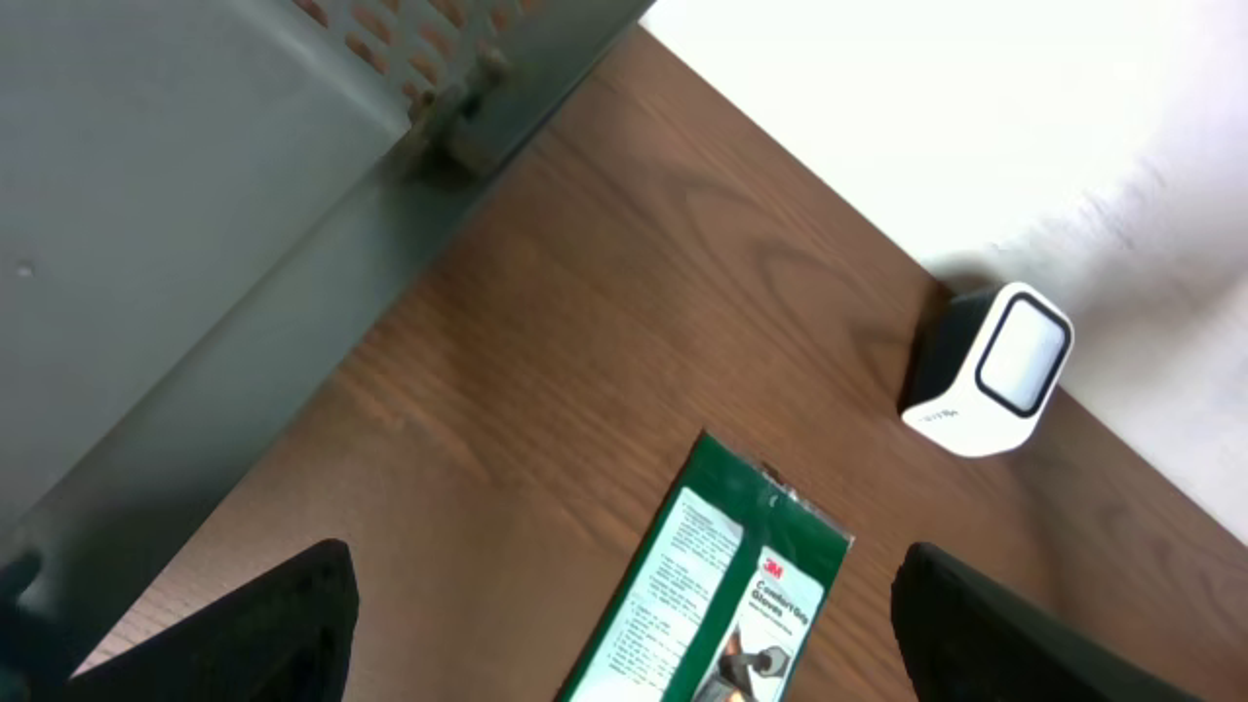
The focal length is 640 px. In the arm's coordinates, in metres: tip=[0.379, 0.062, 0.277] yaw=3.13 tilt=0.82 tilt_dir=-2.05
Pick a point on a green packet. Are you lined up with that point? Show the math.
Green packet: pixel (722, 593)
Where the gripper would land if it went straight down: (394, 532)
Offset right in the image ~ 0.201 m
Offset up in the image ~ -0.038 m
Image right, in the arm's axes = (cos(yaw), sin(yaw)) = (cos(3.13), sin(3.13)) = (-1.000, 0.012)
Image up, in the arm's axes = (-sin(yaw), cos(yaw)) = (-0.012, -1.000)
Move = offset right * image right + offset up * image up = 0.201 * (-1.000, 0.012) + (-0.038) * (-0.012, -1.000) = (-0.201, 0.040) m
Target = tip + move = (0.379, 0.062) + (-0.201, 0.040) = (0.178, 0.102) m
Distance to move = sqrt((-0.201)**2 + 0.040**2) = 0.205 m
Lined up (within 0.02 m)? 0.205 >= 0.02, so no
